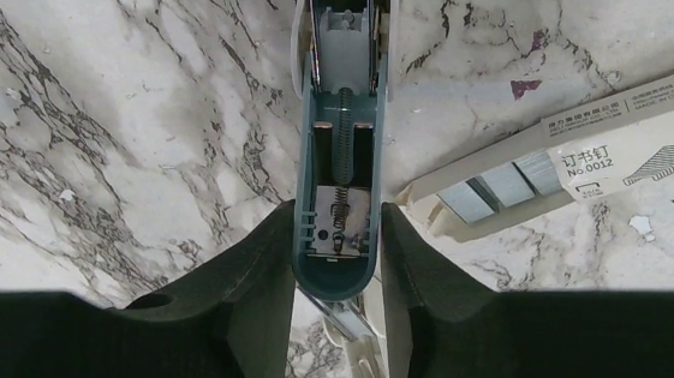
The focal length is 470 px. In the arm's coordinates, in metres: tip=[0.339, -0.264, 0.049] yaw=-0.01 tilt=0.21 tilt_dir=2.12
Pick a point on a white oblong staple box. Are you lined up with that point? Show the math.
White oblong staple box: pixel (660, 129)
Spot straight below the gripper: (352, 147)
Error right in the image: about 0.090 m
Error up in the image: about 0.031 m
Image right, in the arm's axes = (cos(yaw), sin(yaw)) = (cos(-0.01), sin(-0.01)) = (1.000, -0.010)
Image up, in the arm's axes = (-sin(yaw), cos(yaw)) = (0.010, 1.000)
Move = error right * image right + error up * image up = 0.090 * (1.000, -0.010) + 0.031 * (0.010, 1.000) = (0.090, 0.030) m
Goal = tip + move = (0.339, -0.264) + (0.090, 0.030) = (0.429, -0.234) m
Distance to move = sqrt(0.090^2 + 0.030^2) = 0.095 m
Lined up (within 0.02 m)? 0.095 >= 0.02, so no
